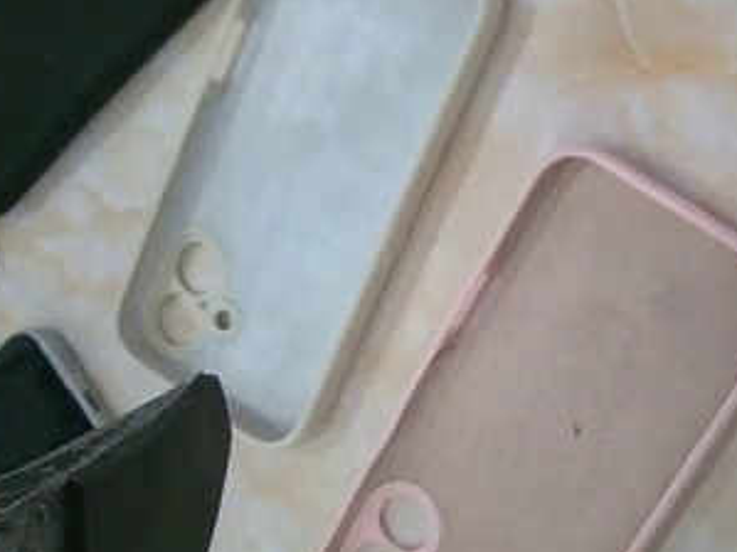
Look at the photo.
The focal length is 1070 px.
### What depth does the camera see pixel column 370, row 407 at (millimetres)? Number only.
312

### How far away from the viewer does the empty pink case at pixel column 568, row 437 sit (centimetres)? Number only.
28.0

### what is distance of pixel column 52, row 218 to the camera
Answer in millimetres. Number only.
372

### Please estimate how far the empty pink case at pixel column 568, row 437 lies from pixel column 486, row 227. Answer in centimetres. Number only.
6.1

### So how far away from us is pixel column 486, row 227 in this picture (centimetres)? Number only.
29.1

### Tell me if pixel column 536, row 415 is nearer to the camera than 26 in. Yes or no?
Yes.

